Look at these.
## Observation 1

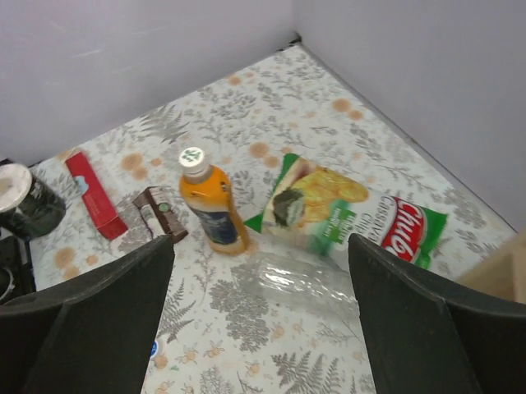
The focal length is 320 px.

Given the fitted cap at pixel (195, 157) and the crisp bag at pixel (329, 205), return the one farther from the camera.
Farther: the crisp bag
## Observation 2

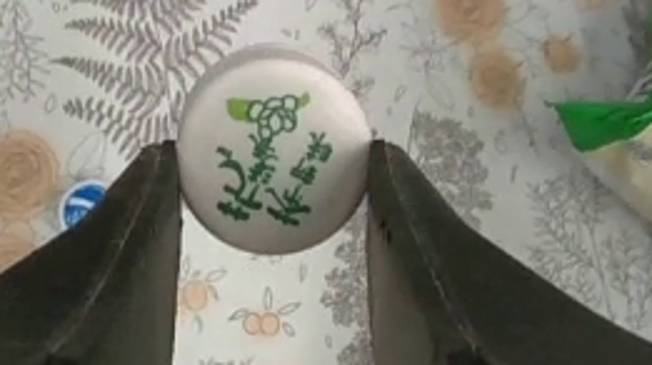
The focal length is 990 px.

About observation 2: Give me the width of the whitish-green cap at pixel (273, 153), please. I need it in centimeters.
2.8 centimetres, roughly.
